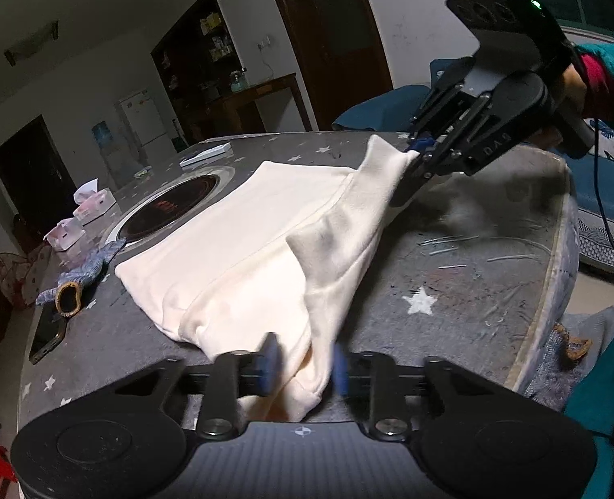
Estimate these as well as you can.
camera range to pixel (167,124) (cm): 420.7
pixel (549,278) depth from viewpoint (cm): 15.8
pixel (95,107) depth value (cm): 342.3
spatial distance pixel (306,47) to pixel (549,278) (cm): 266.5
pixel (394,246) camera range (cm): 23.8
pixel (230,414) z-depth (cm): 6.3
pixel (248,316) camera distance (cm): 19.5
